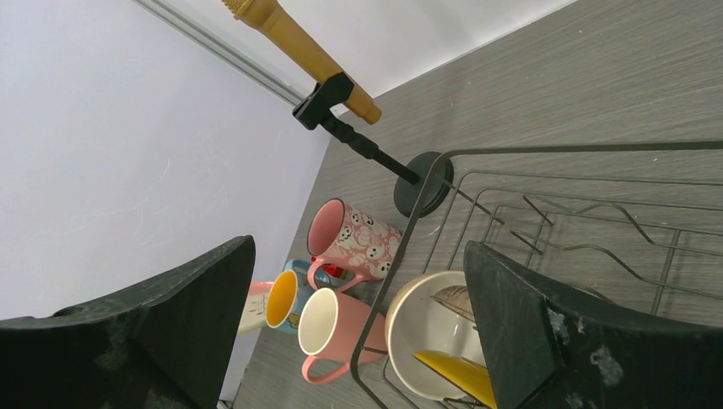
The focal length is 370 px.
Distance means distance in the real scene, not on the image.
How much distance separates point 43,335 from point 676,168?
1.376 ft

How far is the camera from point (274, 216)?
2.980 feet

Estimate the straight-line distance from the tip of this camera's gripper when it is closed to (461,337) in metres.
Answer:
0.267

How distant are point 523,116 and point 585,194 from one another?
0.153m

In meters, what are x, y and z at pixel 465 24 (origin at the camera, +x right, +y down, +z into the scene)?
(0.172, -0.306, 0.617)

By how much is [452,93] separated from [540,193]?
11.80 inches

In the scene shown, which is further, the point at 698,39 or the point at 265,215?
the point at 265,215

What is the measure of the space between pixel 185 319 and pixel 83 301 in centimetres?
75.7

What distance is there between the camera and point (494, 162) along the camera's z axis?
1.594ft

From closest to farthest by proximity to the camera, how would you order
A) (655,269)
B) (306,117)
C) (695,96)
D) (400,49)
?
(655,269)
(695,96)
(306,117)
(400,49)

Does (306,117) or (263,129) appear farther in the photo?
(263,129)

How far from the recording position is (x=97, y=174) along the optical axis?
69.7 cm

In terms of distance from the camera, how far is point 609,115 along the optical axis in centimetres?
38.8

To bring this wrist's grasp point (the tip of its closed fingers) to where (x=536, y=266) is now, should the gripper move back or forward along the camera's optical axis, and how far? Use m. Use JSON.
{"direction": "forward", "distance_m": 0.230}

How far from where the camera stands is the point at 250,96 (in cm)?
89.8

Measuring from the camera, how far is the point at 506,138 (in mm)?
486

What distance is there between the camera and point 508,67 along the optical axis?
1.780 ft

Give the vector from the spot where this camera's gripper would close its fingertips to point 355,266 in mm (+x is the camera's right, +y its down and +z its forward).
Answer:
(-9, 67, 364)

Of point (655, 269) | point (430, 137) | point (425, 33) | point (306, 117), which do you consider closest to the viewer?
point (655, 269)

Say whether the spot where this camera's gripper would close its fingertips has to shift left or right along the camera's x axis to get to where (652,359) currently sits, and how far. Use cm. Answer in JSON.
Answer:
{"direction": "right", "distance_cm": 4.5}

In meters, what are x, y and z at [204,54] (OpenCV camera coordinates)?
(-0.365, -0.346, 0.839)

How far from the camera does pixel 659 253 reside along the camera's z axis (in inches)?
11.89

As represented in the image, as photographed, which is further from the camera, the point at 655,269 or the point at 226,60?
the point at 226,60

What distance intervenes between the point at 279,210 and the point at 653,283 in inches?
30.31

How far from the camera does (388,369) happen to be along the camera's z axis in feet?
1.548

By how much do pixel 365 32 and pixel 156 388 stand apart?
72.7 centimetres

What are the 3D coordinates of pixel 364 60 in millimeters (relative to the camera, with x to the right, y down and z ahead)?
(2, -305, 773)
